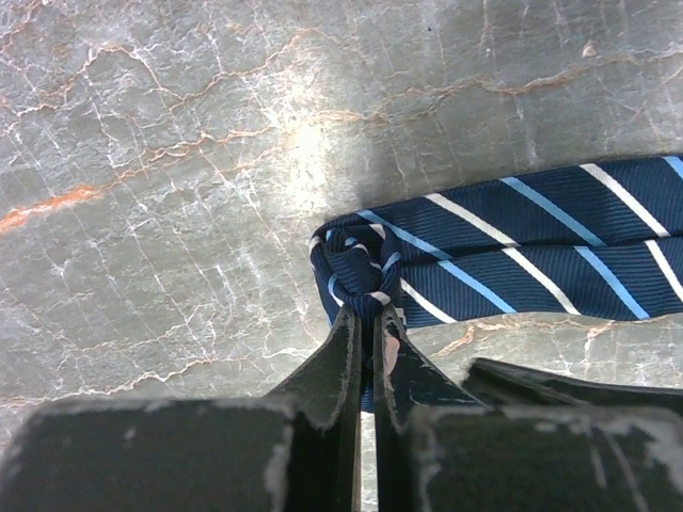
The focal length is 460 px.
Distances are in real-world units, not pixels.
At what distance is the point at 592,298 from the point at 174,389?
181 mm

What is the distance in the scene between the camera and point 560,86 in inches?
5.64

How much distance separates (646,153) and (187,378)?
0.20 meters

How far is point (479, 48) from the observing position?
0.467 feet

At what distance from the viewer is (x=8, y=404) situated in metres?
0.23

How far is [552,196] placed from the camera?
153mm

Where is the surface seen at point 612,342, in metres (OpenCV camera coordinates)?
(0.108, 0.035, 0.176)

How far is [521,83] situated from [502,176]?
31mm

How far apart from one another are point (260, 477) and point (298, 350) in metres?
0.17

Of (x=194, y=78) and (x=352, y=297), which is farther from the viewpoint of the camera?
(x=194, y=78)

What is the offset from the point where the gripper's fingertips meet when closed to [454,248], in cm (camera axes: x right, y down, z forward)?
(3.2, -2.2, 1.6)

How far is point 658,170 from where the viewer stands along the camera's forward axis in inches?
5.75

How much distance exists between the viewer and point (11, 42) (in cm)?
16.2

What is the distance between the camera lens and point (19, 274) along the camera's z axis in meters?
0.20

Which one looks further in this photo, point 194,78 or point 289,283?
point 289,283

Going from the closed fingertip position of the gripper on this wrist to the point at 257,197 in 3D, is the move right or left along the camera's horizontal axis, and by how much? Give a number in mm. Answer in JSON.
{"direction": "left", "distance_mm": 40}

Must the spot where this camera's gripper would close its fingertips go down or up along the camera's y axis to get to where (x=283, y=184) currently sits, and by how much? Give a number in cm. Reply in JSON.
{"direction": "up", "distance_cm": 4.5}

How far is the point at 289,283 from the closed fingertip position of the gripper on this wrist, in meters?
0.05

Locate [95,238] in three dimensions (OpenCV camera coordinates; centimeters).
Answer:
(-9.6, -0.7, 18.8)

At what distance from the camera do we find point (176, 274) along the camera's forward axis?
189 millimetres

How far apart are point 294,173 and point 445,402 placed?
0.11 metres

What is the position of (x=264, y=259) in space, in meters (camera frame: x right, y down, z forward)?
(-0.030, 0.001, 0.182)

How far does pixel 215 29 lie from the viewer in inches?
5.95

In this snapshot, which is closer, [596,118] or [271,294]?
[596,118]

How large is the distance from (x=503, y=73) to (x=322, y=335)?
11.9 centimetres
